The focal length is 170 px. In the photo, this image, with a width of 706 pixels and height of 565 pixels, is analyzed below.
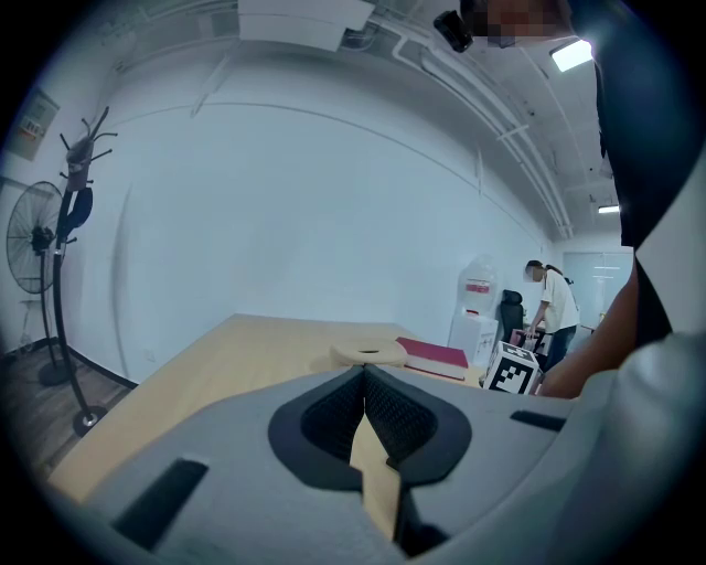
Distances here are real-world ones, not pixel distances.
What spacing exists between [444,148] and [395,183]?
80.3 centimetres

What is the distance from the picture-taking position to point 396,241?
1.09m

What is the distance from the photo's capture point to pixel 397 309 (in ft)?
3.69

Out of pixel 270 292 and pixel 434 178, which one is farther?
pixel 434 178

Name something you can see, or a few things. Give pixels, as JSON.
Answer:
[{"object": "person", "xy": [552, 305]}]

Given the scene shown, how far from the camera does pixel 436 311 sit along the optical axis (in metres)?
1.25

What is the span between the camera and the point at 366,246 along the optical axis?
101.9 centimetres

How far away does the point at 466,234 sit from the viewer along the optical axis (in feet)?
4.34

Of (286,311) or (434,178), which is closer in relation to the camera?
(286,311)

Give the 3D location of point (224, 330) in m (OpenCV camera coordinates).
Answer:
(-0.536, 0.201, 0.559)

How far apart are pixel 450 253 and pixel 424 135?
1089 mm

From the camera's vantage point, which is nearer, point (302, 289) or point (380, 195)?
point (302, 289)

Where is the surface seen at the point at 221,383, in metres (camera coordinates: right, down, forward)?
(-0.311, 0.235, 0.284)

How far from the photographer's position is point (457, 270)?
4.270 feet

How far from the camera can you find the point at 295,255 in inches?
34.90

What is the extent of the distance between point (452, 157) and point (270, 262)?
71.57 inches

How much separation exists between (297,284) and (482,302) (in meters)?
1.37

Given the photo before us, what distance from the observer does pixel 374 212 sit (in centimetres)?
102.2
